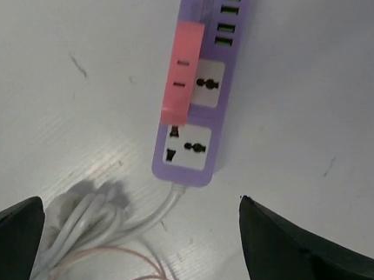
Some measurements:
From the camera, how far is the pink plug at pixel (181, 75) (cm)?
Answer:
22 cm
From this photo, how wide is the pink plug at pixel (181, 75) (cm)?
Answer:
2 cm
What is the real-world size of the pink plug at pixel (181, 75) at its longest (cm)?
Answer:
7 cm
